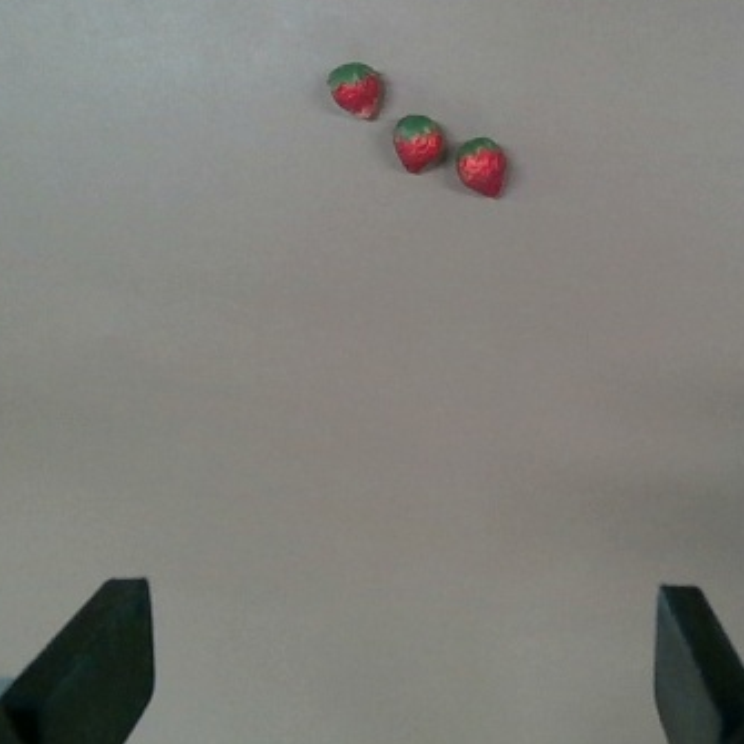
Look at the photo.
Is the red strawberry at (358, 87) located on the left relative to the gripper in this image? True or false?
Answer: true
How much reach is still needed along the approach axis to get level with the red strawberry at (358, 87) (millimeters)?
Answer: 402 millimeters
Vertically, in the gripper's view, how far is the red strawberry at (358, 87) from the jaws' center line (millimeters)?
Answer: 143 millimeters up
